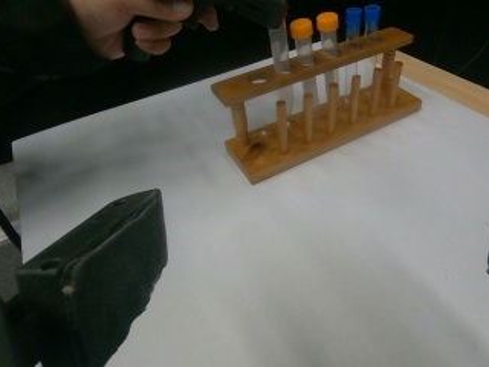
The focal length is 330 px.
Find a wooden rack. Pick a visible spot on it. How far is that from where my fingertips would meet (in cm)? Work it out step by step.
Where the fingertips would meet: pixel (319, 202), depth ≈ 11.2 cm
Wooden rack: pixel (268, 149), depth ≈ 35.7 cm
Forward = object depth − fingertip depth = 35.7 − 11.2 = 24.5 cm
Right of the fingertips ≈ -3.5 cm
Down from the fingertips ≈ -4.3 cm
Straight-line distance = √(forward² + right² + down²) = √(24.5² + (-3.5)² + (-4.3)²) = 25.1 cm
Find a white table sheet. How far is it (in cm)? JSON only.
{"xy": [323, 274], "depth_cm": 26.4}
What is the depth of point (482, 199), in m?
0.31
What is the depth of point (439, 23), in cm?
139.1
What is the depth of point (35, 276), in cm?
5.4
